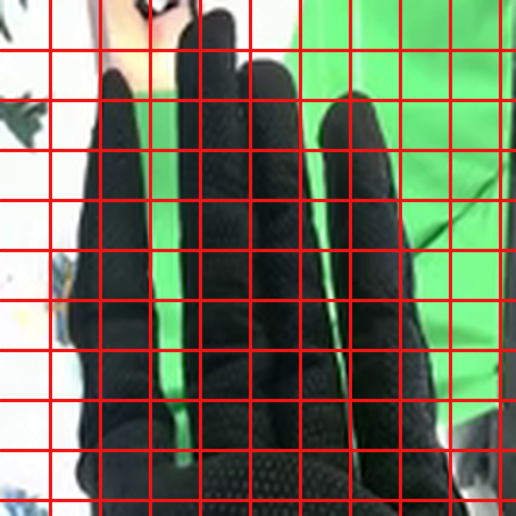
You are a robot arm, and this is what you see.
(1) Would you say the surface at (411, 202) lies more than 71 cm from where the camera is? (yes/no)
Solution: yes
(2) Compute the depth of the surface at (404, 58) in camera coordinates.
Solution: 109.9 cm
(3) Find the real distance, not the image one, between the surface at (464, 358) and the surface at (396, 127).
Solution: 45.8 cm
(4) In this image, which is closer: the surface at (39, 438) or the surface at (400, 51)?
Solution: the surface at (39, 438)
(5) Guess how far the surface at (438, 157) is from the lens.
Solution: 114.9 cm
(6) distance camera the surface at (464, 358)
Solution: 125.4 cm
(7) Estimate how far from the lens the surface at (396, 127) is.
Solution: 112.5 cm
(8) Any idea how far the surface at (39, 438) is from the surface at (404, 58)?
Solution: 104.0 cm
